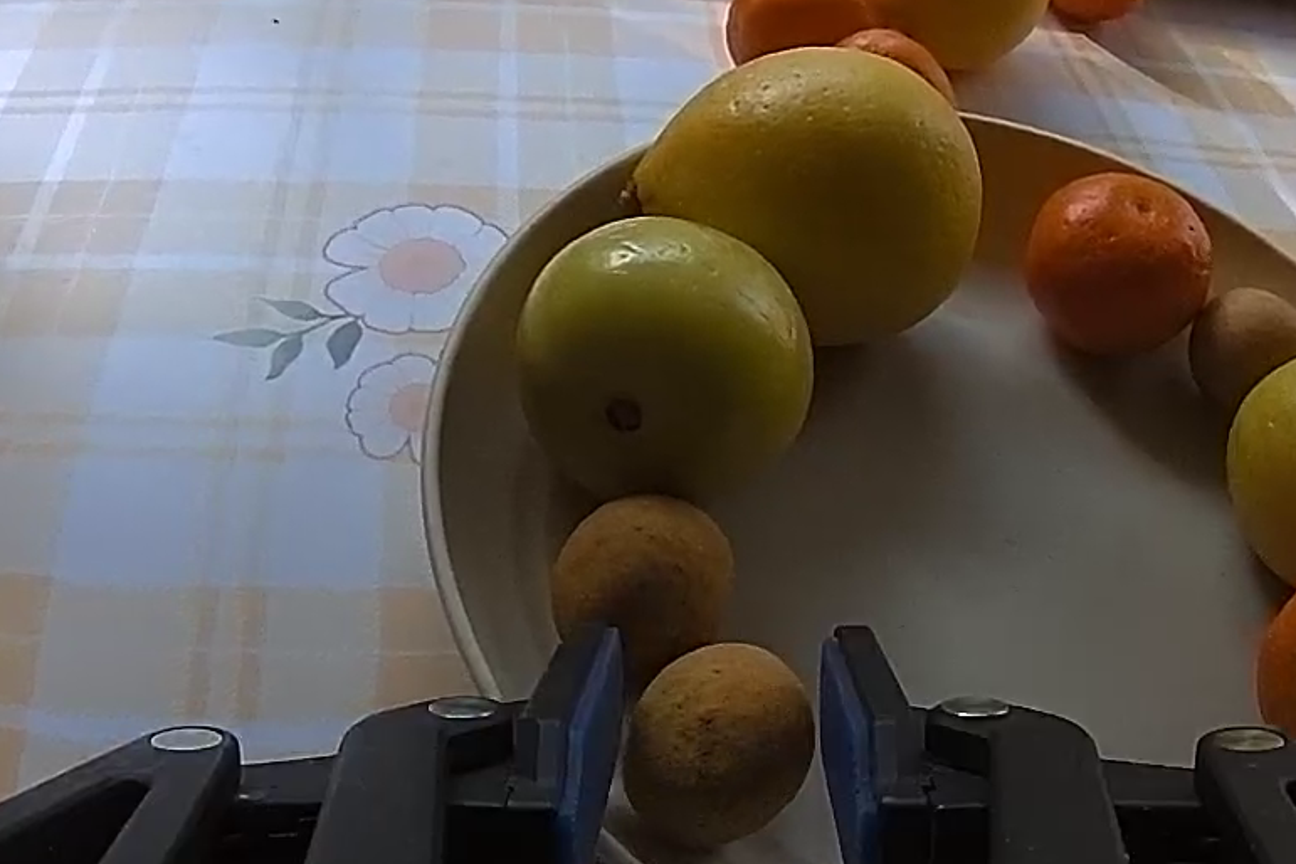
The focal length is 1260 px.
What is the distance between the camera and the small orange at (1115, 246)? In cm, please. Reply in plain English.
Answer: From where the picture was taken, the small orange at (1115, 246) is about 23.8 cm away.
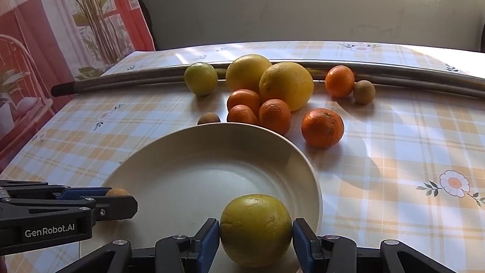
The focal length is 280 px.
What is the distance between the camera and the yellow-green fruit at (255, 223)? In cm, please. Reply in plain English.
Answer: From where the picture was taken, the yellow-green fruit at (255, 223) is about 13.0 cm away.
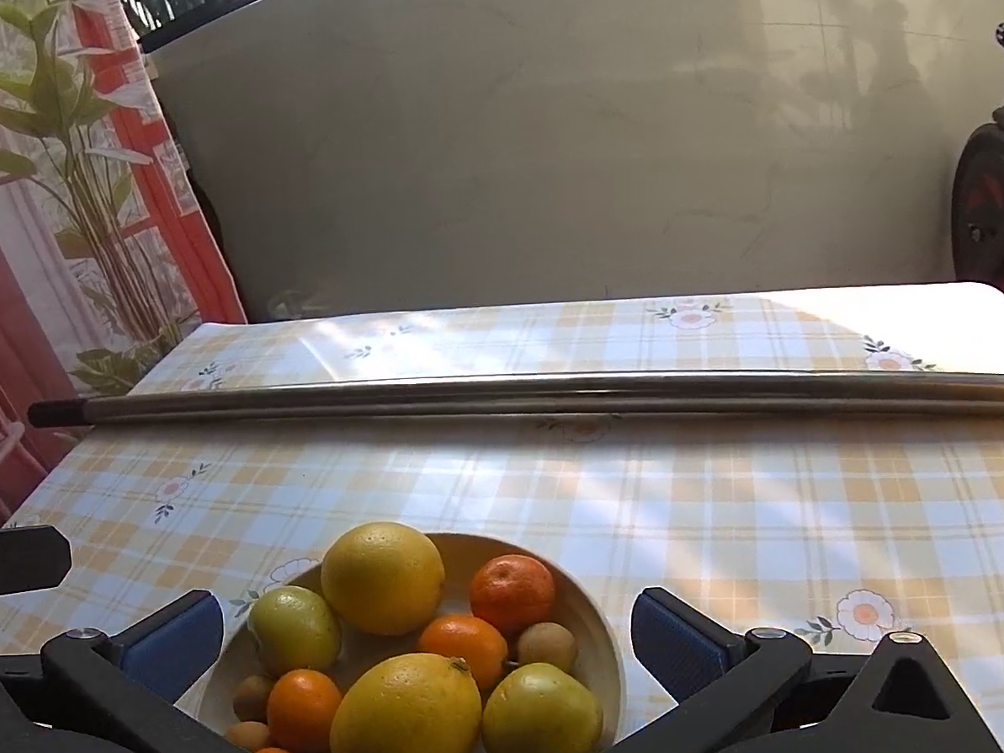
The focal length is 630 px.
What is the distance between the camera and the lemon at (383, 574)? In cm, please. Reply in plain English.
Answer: From where the picture was taken, the lemon at (383, 574) is about 30.5 cm away.
